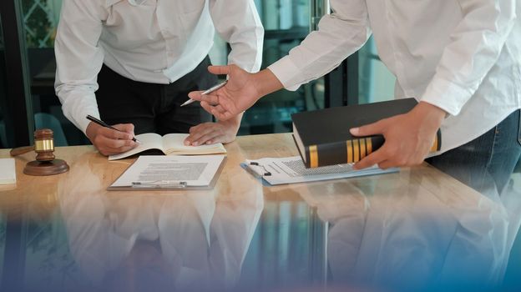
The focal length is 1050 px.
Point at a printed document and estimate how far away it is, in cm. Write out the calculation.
Pixel: (305, 174)
Edges: (246, 166), (397, 171)
Apparent span = sqrt((397 - 246)^2 + (171 - 166)^2) = 151 px
Physical span ≈ 31.7 cm
Distance from the camera = focal length * physical span / apparent span = 1050 * 31.7 / 151 = 220.4 cm
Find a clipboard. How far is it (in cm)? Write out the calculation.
Pixel: (169, 183)
Edges: (107, 188), (221, 171)
Apparent span = sqrt((221 - 107)^2 + (188 - 171)^2) = 115 px
Physical span ≈ 23.5 cm
Distance from the camera = focal length * physical span / apparent span = 1050 * 23.5 / 115 = 214.6 cm
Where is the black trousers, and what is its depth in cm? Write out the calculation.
Pixel: (153, 101)
Edges: (98, 102), (216, 82)
Apparent span = sqrt((216 - 98)^2 + (102 - 82)^2) = 120 px
Physical span ≈ 32.6 cm
Distance from the camera = focal length * physical span / apparent span = 1050 * 32.6 / 120 = 285.2 cm
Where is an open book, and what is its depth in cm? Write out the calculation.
Pixel: (169, 146)
Edges: (108, 156), (224, 147)
Apparent span = sqrt((224 - 108)^2 + (156 - 147)^2) = 116 px
Physical span ≈ 26.7 cm
Distance from the camera = focal length * physical span / apparent span = 1050 * 26.7 / 116 = 241.7 cm
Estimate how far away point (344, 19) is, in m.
2.343
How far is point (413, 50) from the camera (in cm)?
216.9
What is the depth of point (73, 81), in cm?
261.7
